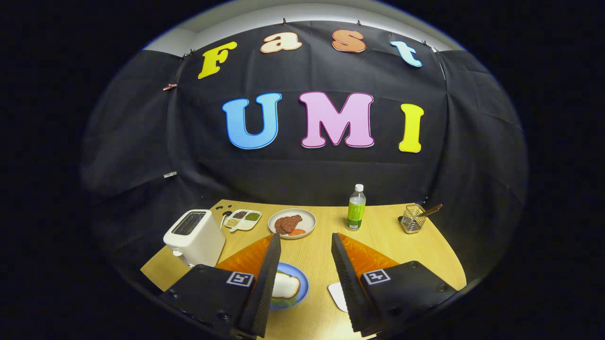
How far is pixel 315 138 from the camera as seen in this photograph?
27.90 inches

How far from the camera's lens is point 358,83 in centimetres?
60.8

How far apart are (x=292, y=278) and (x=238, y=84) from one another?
3.314 feet

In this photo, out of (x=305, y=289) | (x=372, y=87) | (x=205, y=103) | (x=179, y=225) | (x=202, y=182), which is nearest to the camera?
(x=305, y=289)

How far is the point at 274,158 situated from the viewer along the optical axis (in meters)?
0.77

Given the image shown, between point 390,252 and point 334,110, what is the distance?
71.4 cm

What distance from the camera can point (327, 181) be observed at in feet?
2.55

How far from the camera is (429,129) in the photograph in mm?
648

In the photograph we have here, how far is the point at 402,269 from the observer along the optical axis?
0.06m

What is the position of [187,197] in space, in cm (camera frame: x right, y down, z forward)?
(-87.8, 18.0, 88.5)

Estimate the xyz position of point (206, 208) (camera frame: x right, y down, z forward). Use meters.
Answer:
(-0.752, 0.280, 0.959)

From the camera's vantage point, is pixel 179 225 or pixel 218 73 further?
pixel 218 73

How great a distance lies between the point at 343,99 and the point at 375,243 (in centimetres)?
72.5

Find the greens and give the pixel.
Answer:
(284, 301)

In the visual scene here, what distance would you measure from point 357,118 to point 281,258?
738 millimetres

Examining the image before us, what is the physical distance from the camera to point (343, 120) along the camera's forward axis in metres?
0.67

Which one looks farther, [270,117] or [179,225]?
[270,117]

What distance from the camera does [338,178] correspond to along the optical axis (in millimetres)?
769
